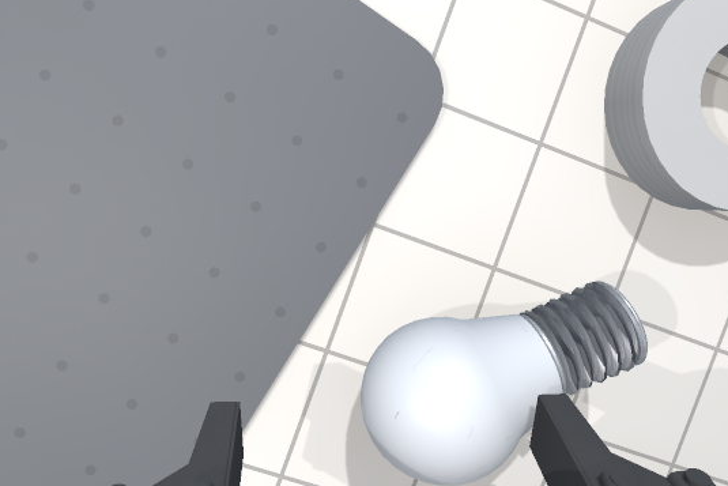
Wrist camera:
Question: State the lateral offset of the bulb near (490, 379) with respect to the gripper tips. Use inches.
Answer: 1.0 to the right

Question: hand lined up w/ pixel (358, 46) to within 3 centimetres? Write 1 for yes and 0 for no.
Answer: 0

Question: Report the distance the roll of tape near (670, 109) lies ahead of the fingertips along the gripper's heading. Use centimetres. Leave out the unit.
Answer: 5.0

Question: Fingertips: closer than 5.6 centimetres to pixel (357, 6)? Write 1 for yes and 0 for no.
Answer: 0

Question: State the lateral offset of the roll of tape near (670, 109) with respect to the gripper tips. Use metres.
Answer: 0.082 to the right

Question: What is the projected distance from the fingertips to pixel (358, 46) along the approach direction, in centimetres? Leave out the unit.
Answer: 6.4

